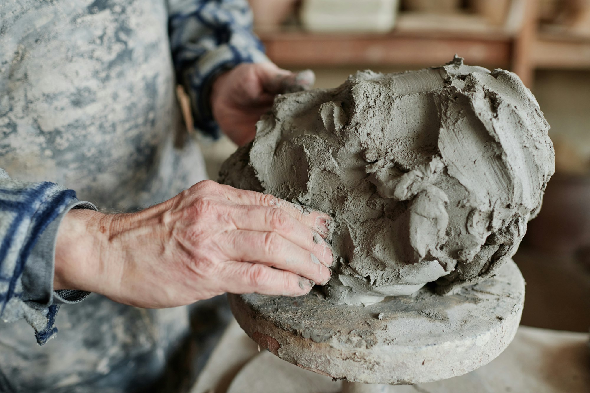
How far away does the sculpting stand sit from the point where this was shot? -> 18.9 inches
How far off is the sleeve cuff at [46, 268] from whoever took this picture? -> 17.1 inches
